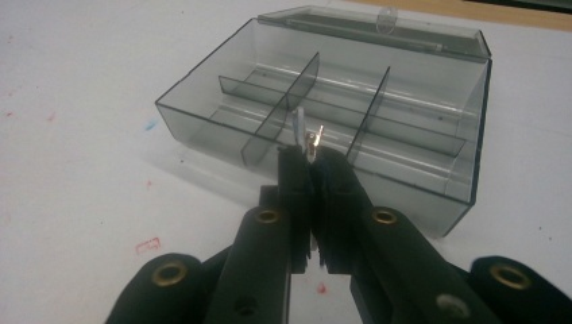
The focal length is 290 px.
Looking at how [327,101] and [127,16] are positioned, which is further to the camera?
[127,16]

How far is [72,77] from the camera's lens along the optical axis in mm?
290

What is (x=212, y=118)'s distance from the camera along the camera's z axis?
0.23 meters

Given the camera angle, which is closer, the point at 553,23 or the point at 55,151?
the point at 55,151

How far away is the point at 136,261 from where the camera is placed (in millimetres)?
165

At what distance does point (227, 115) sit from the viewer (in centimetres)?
23.5

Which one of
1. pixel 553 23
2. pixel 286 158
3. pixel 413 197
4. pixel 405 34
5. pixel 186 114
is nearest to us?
pixel 286 158

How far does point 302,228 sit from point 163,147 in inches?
6.77

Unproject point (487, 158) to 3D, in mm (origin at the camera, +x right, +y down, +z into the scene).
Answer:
(134, -2, 194)

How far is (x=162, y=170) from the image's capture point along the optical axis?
0.21m

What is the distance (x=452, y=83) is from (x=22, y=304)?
0.30 meters

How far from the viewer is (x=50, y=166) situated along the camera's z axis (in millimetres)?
216

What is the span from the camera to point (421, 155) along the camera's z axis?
193mm

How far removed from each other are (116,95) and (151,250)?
168mm

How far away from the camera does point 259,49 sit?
263 mm

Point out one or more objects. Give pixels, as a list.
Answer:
- clear grey plastic compartment box (378,115)

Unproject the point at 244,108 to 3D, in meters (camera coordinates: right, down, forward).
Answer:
(-0.033, -0.043, 0.237)

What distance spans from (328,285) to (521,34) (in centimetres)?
30.8
